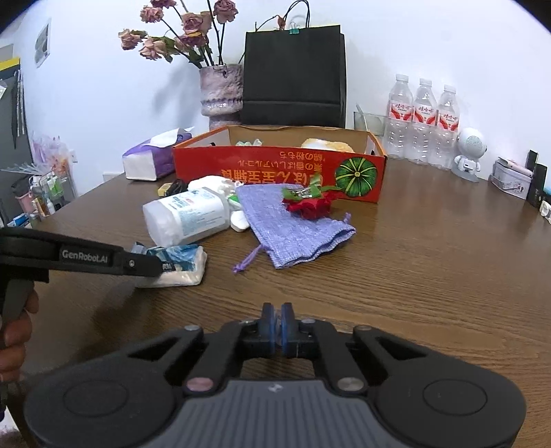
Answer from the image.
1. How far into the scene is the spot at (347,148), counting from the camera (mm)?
431 mm
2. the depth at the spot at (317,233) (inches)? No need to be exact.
10 in
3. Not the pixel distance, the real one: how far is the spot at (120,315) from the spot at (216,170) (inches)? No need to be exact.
11 in
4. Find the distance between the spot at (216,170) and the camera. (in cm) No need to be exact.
38 cm
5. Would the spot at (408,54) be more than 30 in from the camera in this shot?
No
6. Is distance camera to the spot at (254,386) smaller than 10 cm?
Yes
